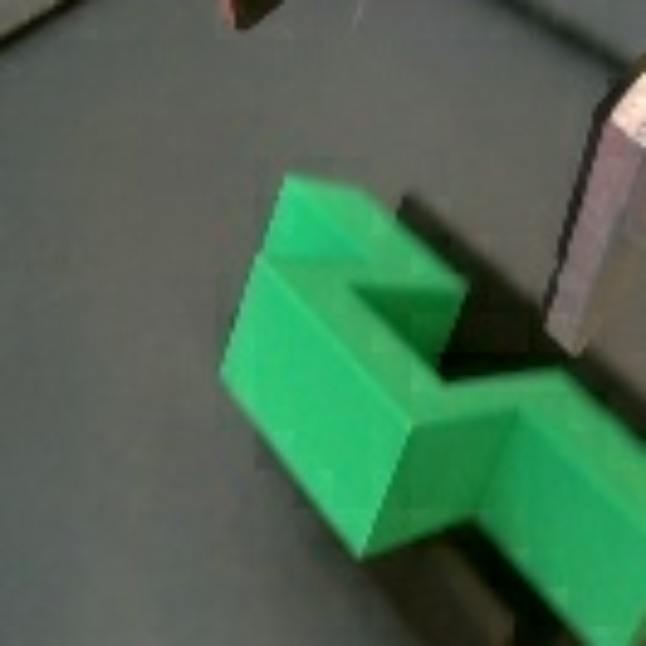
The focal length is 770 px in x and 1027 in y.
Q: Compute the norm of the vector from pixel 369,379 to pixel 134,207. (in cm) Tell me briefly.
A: ~21.9cm
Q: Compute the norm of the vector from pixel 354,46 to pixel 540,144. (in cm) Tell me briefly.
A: ~11.6cm
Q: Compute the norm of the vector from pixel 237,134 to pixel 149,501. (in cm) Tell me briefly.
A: ~16.2cm
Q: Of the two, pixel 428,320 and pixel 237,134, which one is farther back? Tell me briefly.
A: Pixel 237,134.
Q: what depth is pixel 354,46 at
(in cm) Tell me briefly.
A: The camera is 42.1cm from pixel 354,46.
